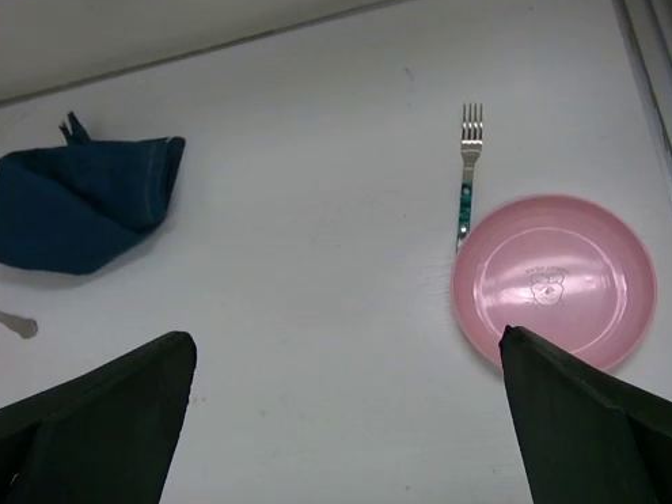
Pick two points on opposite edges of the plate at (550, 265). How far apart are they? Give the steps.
True span: about 20.0 cm
Edges: (452, 276), (654, 286)
Span in the image = sqrt((654 - 452)^2 + (286 - 276)^2) = 202 px
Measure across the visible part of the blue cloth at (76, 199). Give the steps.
True span: about 17.8 cm
Edges: (60, 272), (90, 140)
Span in the image = sqrt((90 - 60)^2 + (272 - 140)^2) = 135 px
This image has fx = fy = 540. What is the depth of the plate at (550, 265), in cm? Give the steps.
Distance = focal length * true span / span in the image = 540 * 20.0 / 202 = 53.5 cm
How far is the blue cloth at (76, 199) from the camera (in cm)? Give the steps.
Distance = focal length * true span / span in the image = 540 * 17.8 / 135 = 71.2 cm
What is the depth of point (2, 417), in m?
0.087
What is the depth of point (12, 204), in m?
0.669
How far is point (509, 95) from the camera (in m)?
0.649
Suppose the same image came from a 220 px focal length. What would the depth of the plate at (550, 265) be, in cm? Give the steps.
Distance = focal length * true span / span in the image = 220 * 20.0 / 202 = 21.8 cm
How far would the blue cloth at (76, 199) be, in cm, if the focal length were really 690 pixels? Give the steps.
Distance = focal length * true span / span in the image = 690 * 17.8 / 135 = 91.0 cm
